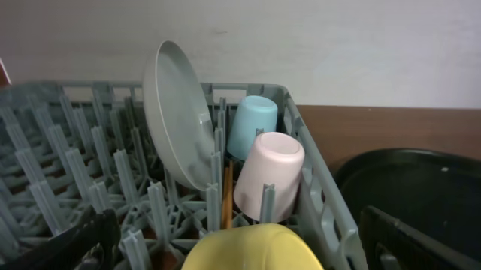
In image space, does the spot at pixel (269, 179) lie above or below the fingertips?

Above

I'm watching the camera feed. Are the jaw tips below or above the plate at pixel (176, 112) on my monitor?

Below

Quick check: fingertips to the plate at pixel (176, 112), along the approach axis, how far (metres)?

0.237 metres

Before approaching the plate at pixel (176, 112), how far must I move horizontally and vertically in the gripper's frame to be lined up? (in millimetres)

Left: 86 millimetres / down: 45 millimetres

